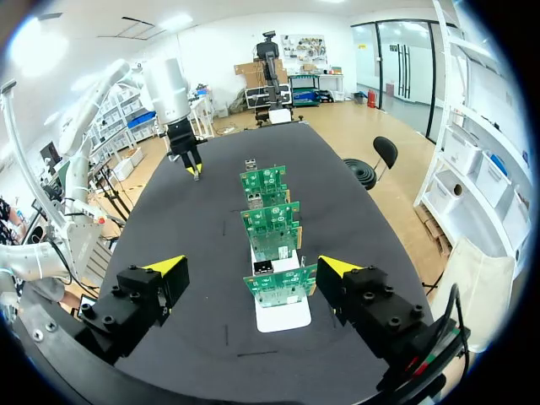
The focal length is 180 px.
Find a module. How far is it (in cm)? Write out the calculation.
Position in the image: (274, 234)
Opposite edges: (249, 237), (301, 228)
Apparent size = √((301 − 249)² + (237 − 228)²) = 53 px
Real size ≈ 6.8 cm
Depth = focal length × real size / apparent size = 180 × 6.8 / 53 = 23.1 cm
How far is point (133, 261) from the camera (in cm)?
32.6
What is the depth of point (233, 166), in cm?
55.6
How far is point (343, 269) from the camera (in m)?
0.082
